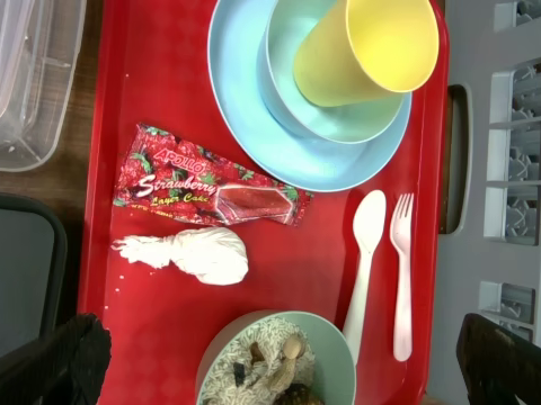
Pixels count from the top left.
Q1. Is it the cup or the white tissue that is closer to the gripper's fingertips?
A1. white tissue

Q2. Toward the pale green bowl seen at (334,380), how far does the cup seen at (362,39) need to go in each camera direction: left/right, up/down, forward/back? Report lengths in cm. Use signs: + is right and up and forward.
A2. (-1.3, -24.5, +3.9)

